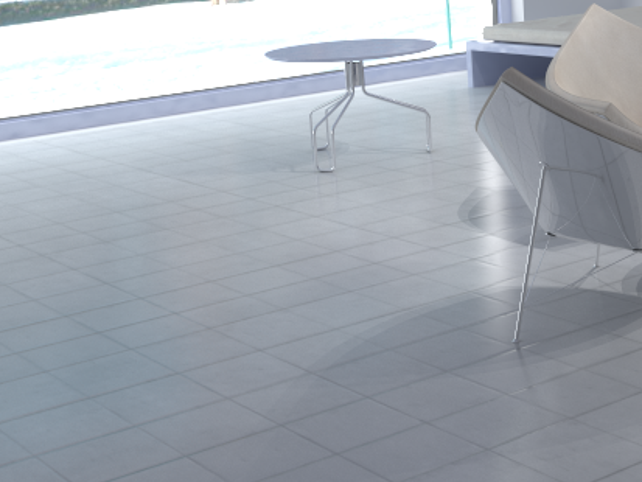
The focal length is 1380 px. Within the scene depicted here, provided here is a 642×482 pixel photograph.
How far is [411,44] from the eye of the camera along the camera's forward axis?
6.59m

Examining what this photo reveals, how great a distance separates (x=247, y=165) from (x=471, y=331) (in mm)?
2972

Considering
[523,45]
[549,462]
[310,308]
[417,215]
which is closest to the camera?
[549,462]

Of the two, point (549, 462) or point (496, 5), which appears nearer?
point (549, 462)

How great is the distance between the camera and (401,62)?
9483 millimetres

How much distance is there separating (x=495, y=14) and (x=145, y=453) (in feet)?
23.4

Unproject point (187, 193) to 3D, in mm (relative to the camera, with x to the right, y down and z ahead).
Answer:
(-582, -213, 6184)

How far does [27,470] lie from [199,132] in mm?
4699

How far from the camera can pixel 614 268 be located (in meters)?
4.44

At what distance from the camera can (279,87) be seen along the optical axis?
897cm

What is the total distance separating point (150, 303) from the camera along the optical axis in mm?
4507

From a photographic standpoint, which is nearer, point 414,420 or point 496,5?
point 414,420

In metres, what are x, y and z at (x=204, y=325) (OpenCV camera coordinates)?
(-0.34, 0.25, 4.22)

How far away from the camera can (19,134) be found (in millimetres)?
8118

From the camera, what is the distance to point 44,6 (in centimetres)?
977

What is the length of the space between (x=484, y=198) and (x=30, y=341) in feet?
6.88

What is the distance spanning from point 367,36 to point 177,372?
25.3ft

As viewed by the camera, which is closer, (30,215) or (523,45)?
(30,215)

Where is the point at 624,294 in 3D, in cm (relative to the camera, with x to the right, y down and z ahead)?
(92, 17, 415)

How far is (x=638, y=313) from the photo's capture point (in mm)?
3956

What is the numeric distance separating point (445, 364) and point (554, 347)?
307 mm

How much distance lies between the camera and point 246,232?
5.36 metres

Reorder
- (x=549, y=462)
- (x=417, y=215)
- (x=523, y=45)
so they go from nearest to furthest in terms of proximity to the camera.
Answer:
1. (x=549, y=462)
2. (x=417, y=215)
3. (x=523, y=45)
